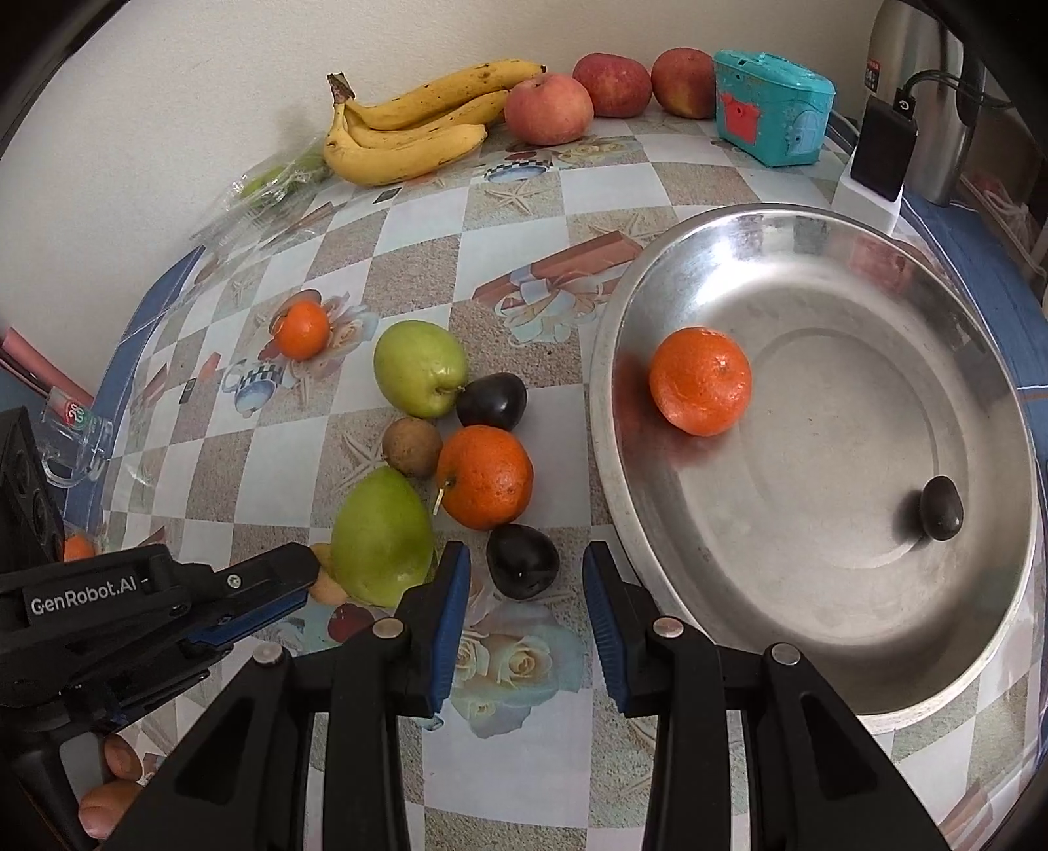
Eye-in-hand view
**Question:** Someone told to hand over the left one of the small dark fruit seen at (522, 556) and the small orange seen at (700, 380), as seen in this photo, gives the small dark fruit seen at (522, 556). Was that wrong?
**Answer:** No.

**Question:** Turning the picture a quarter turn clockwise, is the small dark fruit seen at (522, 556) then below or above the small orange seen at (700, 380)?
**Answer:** Above.

